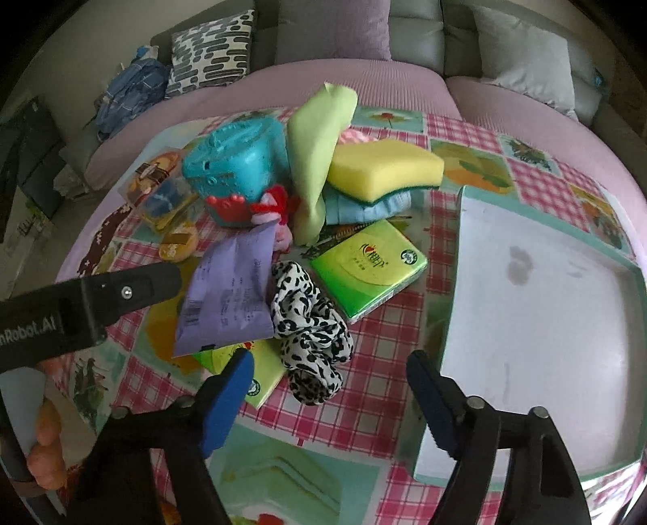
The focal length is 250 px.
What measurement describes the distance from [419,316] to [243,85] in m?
0.797

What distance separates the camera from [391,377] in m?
0.157

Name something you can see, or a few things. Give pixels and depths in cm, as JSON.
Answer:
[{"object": "leopard-print fabric scrunchie", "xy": [311, 327], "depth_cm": 13.1}, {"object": "shallow teal-rimmed white tray", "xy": [538, 323], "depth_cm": 14.9}, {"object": "green tissue pack", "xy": [370, 269], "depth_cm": 15.3}]

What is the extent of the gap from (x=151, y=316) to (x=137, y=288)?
15.1cm

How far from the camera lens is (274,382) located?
0.140 meters

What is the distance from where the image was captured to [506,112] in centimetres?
35.3

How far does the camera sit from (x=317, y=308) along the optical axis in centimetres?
14.6

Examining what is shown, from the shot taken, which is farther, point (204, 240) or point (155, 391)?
point (204, 240)

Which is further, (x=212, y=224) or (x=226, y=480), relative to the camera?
(x=212, y=224)

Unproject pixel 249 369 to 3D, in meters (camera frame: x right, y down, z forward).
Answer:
(-0.035, 0.038, 0.103)

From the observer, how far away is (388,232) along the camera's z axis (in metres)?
0.164

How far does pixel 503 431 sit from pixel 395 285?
107 millimetres

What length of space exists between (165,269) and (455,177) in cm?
28.8

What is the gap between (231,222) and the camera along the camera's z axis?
0.226 m

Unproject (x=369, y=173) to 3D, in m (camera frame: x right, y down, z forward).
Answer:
(0.030, -0.079, 0.161)

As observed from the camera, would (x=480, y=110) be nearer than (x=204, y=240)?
No

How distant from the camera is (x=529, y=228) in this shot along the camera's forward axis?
7.28 inches

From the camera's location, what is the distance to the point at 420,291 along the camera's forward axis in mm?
183
